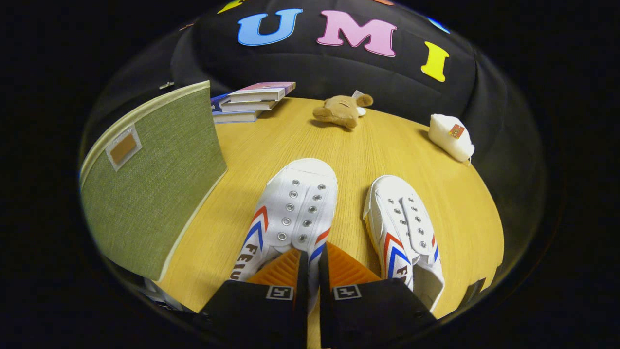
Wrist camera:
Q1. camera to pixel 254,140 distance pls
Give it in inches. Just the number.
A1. 13.3

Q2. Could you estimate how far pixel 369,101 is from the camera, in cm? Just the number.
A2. 45.9

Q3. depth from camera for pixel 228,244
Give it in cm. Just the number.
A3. 15.5

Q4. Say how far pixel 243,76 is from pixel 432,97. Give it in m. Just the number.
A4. 0.965

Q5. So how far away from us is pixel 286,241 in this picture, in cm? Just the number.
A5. 13.2

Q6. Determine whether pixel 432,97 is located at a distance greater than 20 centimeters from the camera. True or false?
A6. True.

